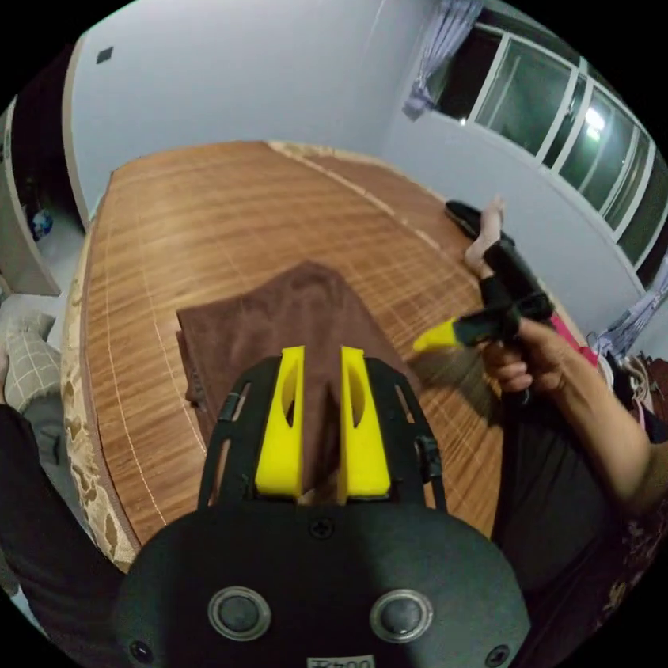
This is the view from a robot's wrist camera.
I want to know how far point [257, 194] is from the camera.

21.0 inches.

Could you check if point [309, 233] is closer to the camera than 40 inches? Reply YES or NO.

YES.

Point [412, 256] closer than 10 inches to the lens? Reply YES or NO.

NO.

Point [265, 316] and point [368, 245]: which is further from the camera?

Point [368, 245].

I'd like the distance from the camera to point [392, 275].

18.0 inches.

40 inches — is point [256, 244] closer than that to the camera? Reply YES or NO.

YES.

